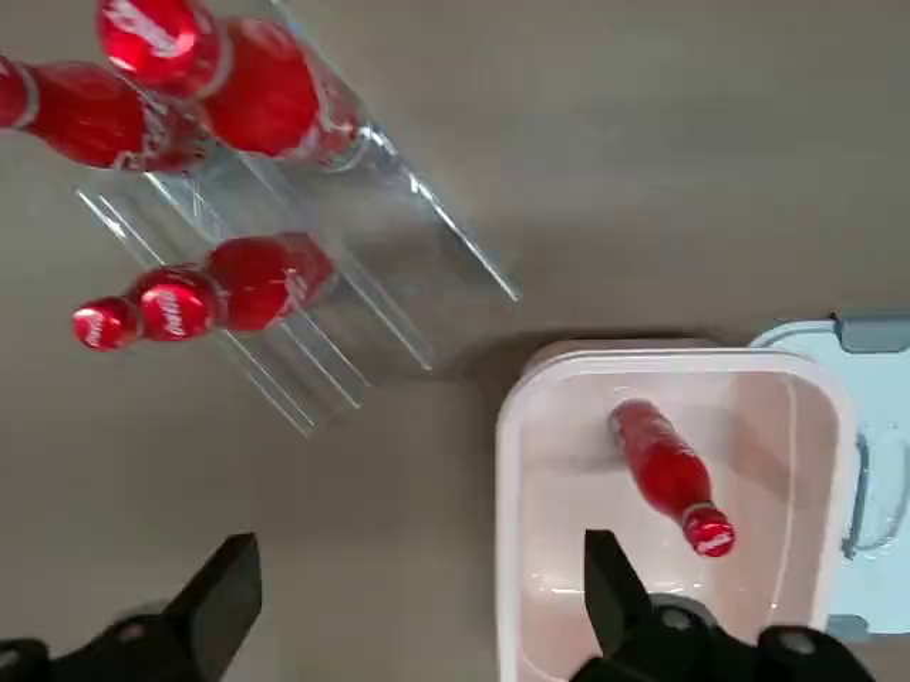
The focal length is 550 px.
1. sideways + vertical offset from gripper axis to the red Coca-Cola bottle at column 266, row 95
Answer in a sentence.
The offset is 6.0 centimeters to the left and 13.8 centimeters up.
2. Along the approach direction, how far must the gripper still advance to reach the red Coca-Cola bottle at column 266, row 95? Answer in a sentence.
The red Coca-Cola bottle at column 266, row 95 is 5.8 centimeters ahead.
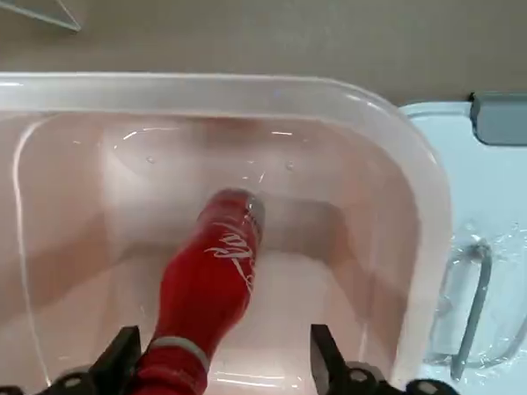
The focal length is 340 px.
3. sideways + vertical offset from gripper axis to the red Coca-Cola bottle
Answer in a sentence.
The offset is 1.1 centimeters to the left and 1.8 centimeters up.
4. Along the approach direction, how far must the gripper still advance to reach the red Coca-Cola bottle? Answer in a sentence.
The red Coca-Cola bottle is 1.4 centimeters ahead.
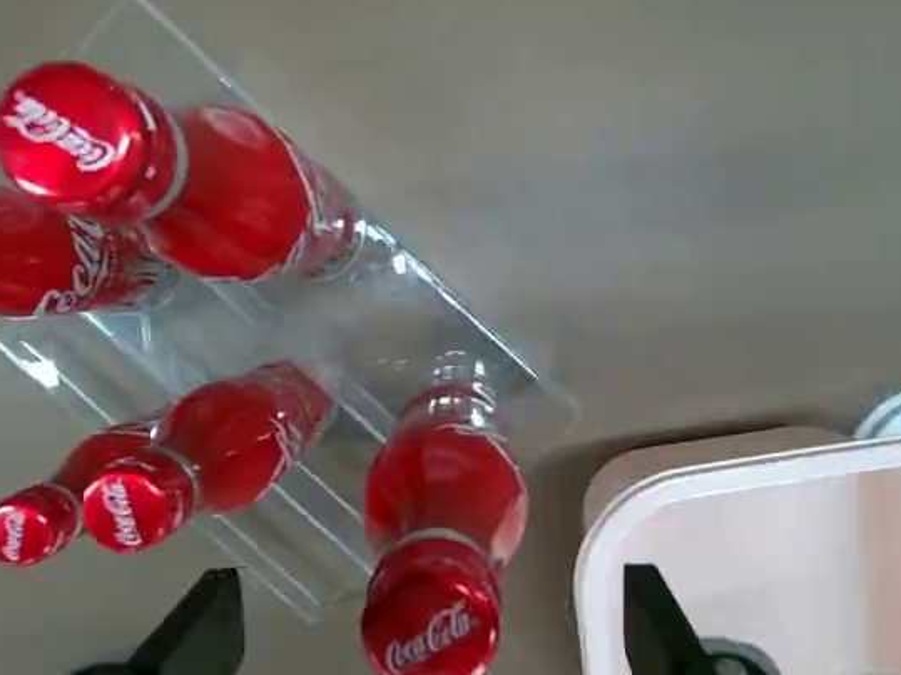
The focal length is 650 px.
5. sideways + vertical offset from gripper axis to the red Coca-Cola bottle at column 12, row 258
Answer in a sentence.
The offset is 16.6 centimeters to the left and 7.6 centimeters up.
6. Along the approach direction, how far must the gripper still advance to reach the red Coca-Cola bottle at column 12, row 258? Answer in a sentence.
The red Coca-Cola bottle at column 12, row 258 is 9.6 centimeters ahead.
